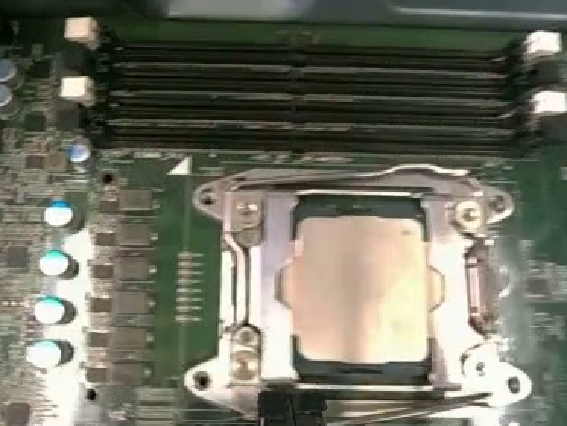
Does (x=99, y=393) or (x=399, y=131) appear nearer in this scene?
(x=99, y=393)

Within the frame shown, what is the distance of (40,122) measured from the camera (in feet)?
0.628

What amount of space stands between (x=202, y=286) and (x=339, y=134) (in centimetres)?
6.6

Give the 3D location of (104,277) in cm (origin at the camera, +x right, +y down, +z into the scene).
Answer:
(-5.5, 2.0, 18.2)

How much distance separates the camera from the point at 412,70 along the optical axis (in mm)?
206

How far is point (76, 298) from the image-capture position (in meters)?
0.182

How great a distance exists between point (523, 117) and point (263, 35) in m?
0.089

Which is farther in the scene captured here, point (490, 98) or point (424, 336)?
point (490, 98)

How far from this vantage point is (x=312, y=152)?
197 mm

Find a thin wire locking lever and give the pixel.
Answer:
(426, 406)

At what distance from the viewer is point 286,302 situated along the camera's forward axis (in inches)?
7.12

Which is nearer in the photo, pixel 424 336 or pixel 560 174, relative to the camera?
pixel 424 336

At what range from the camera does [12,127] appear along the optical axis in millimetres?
191

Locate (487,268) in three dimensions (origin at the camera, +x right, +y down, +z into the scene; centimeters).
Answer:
(6.2, 1.7, 19.0)

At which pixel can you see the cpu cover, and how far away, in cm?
[245, 271], 18.4 cm

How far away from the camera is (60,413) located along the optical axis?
0.575 ft

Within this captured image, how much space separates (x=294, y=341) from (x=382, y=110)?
0.080 metres

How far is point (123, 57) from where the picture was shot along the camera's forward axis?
19.4 centimetres

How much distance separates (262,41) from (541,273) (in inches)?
4.64
